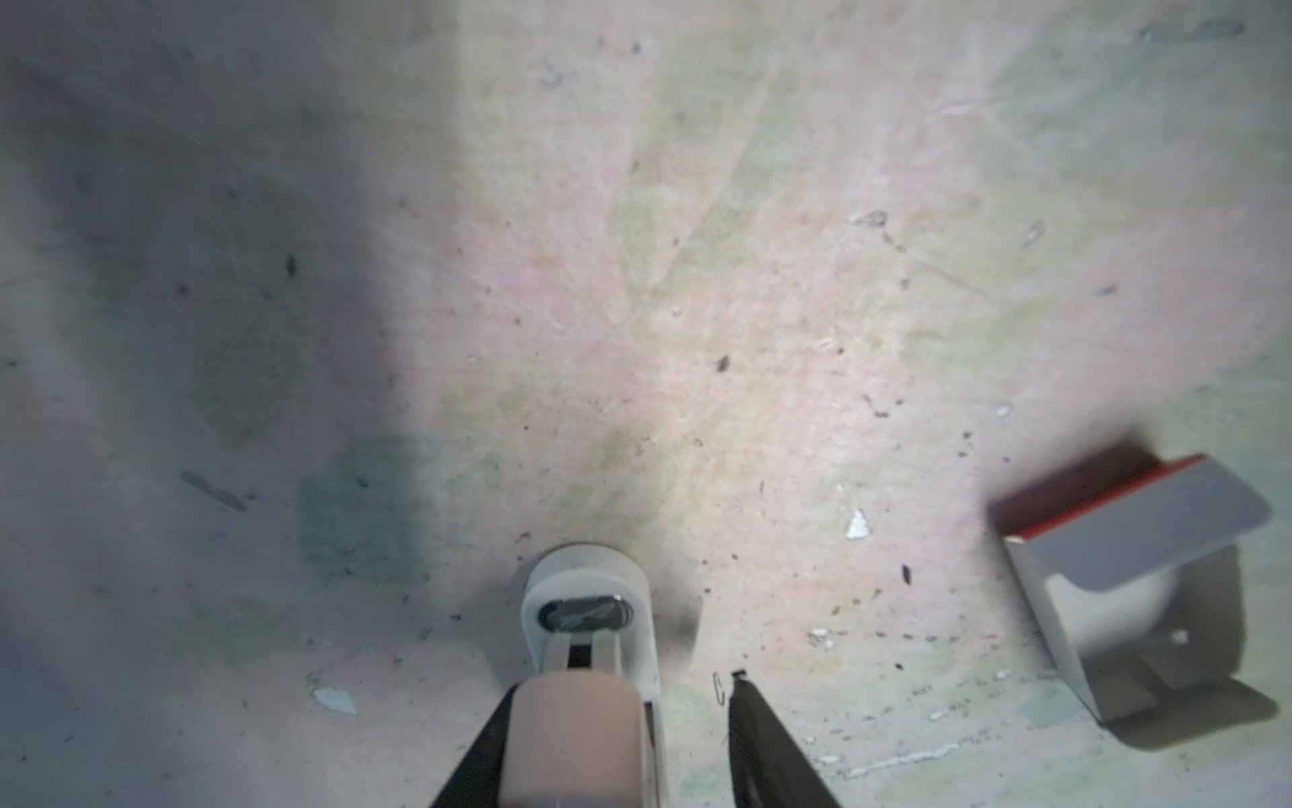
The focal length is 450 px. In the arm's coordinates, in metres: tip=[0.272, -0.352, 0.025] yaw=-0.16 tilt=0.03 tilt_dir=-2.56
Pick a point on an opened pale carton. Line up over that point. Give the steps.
Opened pale carton: at (1132, 559)
Going straight down, the gripper lands at: (625, 670)
Offset right in the image ≈ 0.083 m
Offset up in the image ≈ 0.038 m
Image right, in the arm's axes = (cos(yaw), sin(yaw)) = (cos(-0.16), sin(-0.16)) = (0.987, -0.159)
Image up, in the arm's axes = (-sin(yaw), cos(yaw)) = (0.159, 0.987)
Move = offset right × image right + offset up × image up = 0.083 × (0.987, -0.159) + 0.038 × (0.159, 0.987) = (0.088, 0.024) m
New position = tip + move = (0.272, -0.352) + (0.088, 0.024) = (0.360, -0.328) m
Distance to move = √(0.088² + 0.024²) = 0.091 m
Lined up before moving (within 0.02 m)? 0.091 ≥ 0.02, so no
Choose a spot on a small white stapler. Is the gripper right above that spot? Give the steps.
Small white stapler: at (587, 615)
Going straight down, the gripper lands at: (625, 670)
Offset right in the image ≈ -0.008 m
Offset up in the image ≈ 0.014 m
Image right, in the arm's axes = (cos(yaw), sin(yaw)) = (cos(-0.16), sin(-0.16)) = (0.987, -0.159)
Image up, in the arm's axes = (-sin(yaw), cos(yaw)) = (0.159, 0.987)
Move = offset right × image right + offset up × image up = -0.008 × (0.987, -0.159) + 0.014 × (0.159, 0.987) = (-0.006, 0.015) m
New position = tip + move = (0.272, -0.352) + (-0.006, 0.015) = (0.266, -0.337) m
Distance to move = √((-0.006)² + 0.015²) = 0.016 m
Lined up (within 0.02 m)? 0.016 < 0.02, so yes
